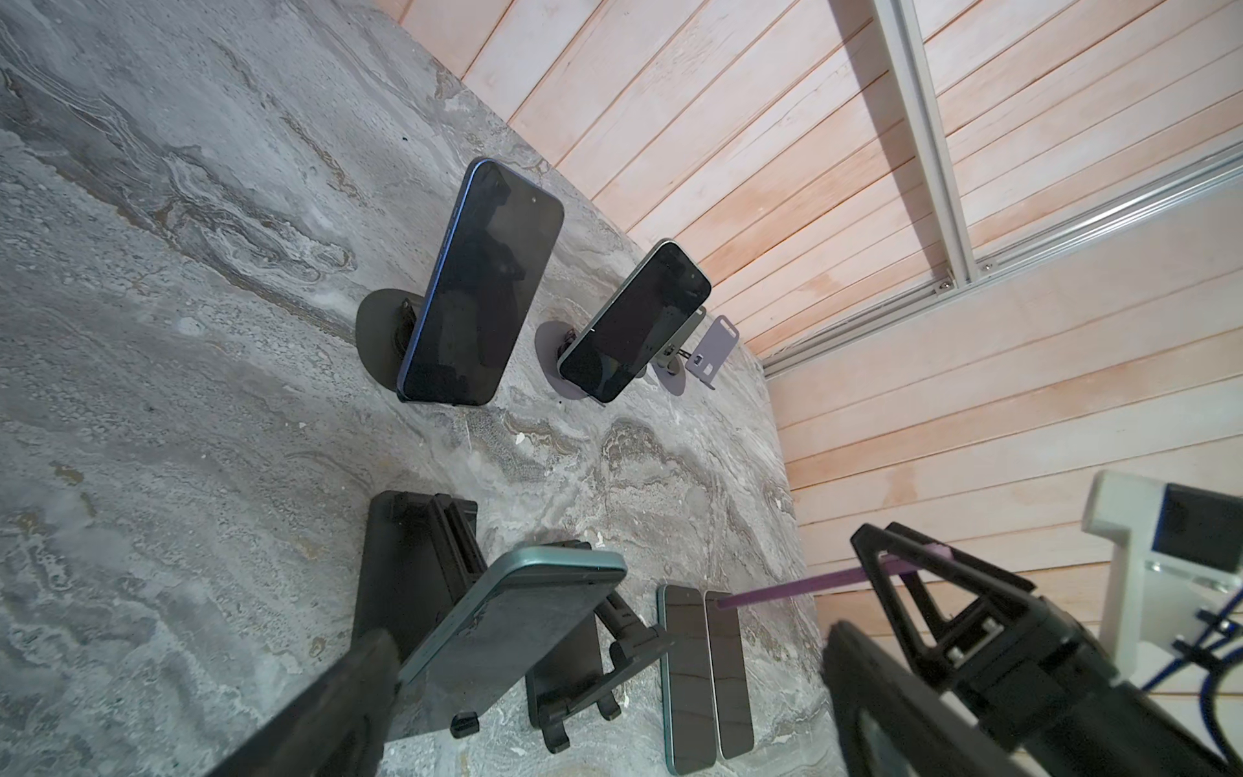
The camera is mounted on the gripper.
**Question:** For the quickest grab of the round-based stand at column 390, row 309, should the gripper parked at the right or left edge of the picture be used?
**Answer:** left

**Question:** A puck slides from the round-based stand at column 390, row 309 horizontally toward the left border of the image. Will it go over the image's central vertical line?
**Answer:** no

